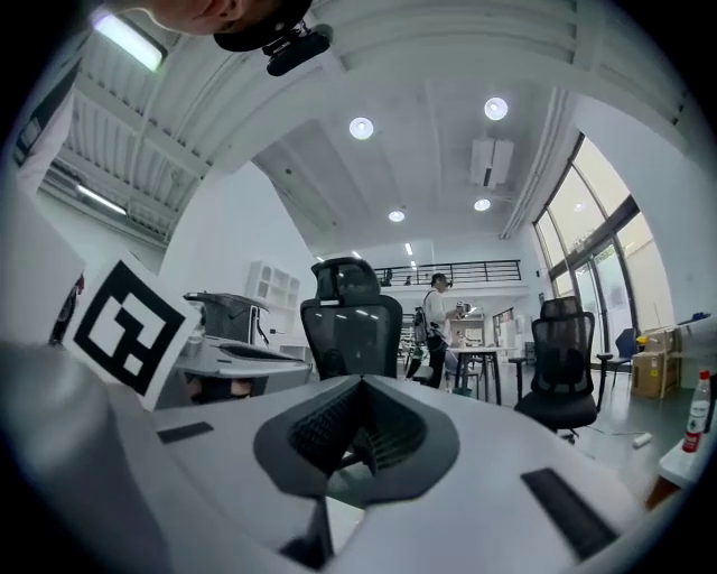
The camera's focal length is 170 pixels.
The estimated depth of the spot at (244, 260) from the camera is 237 centimetres.
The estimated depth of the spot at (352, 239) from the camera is 690 centimetres.
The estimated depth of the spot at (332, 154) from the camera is 420 centimetres.
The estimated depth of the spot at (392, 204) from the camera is 591 centimetres.
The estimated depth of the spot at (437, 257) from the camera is 589 centimetres.
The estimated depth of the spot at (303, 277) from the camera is 368 centimetres.
